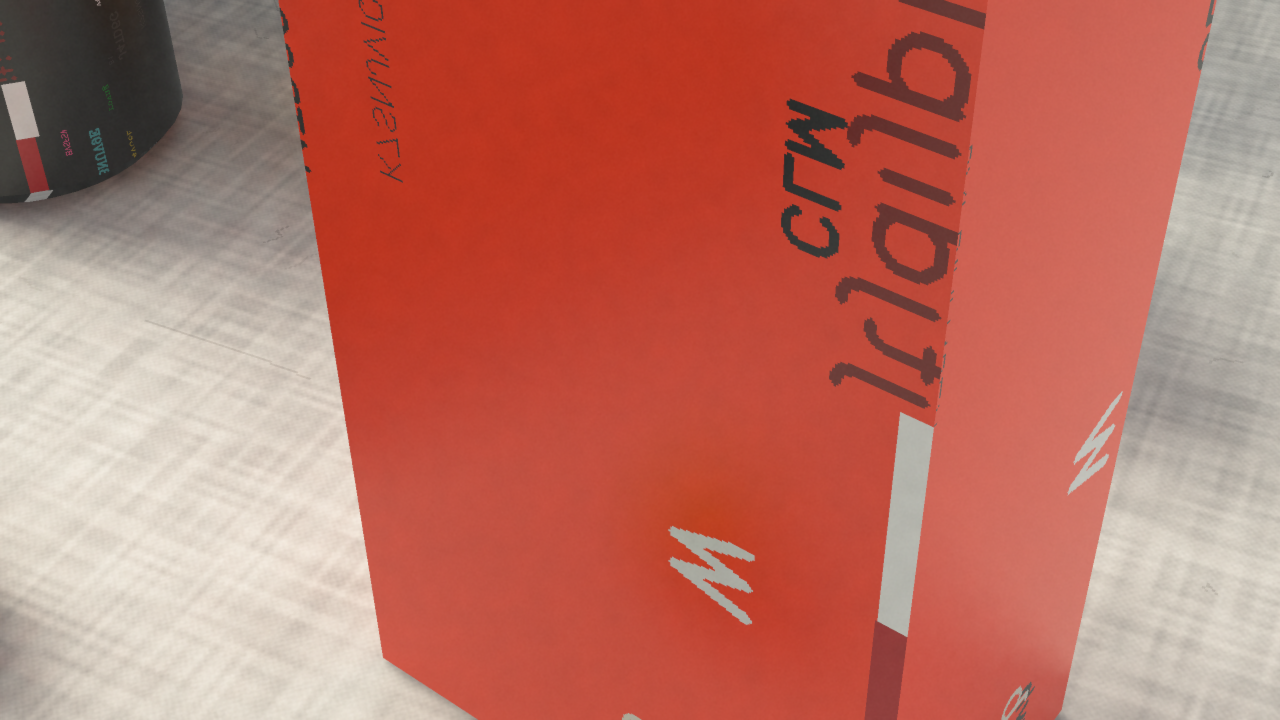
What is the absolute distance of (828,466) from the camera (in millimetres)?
205

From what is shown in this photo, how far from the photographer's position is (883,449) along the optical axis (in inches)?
7.79

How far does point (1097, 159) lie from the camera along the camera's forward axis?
0.20 meters

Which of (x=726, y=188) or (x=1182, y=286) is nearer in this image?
(x=726, y=188)

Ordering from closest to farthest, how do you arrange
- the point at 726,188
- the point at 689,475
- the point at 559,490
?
the point at 726,188 < the point at 689,475 < the point at 559,490

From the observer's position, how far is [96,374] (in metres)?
0.37

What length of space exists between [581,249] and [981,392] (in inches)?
2.04

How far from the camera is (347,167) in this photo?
0.24 m

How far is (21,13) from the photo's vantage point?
39.1 centimetres

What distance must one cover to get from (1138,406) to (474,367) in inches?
6.86

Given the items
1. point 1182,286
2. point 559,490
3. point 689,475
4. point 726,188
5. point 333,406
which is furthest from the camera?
point 1182,286

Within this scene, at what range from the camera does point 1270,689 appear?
0.30m

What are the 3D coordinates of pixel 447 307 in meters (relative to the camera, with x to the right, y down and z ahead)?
(-0.027, -0.007, 0.239)

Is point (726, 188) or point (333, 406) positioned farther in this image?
point (333, 406)

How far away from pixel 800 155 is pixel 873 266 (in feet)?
0.05

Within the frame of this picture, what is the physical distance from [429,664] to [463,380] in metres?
0.07

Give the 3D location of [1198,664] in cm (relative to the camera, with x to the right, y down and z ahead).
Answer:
(9.9, 5.4, 30.6)

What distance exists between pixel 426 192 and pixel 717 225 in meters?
0.05

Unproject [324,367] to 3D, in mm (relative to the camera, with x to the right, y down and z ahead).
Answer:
(-68, 2, 374)

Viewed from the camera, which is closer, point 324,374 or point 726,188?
point 726,188

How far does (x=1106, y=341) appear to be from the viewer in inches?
9.14

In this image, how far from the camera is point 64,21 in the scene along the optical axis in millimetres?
398

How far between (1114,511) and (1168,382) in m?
0.04
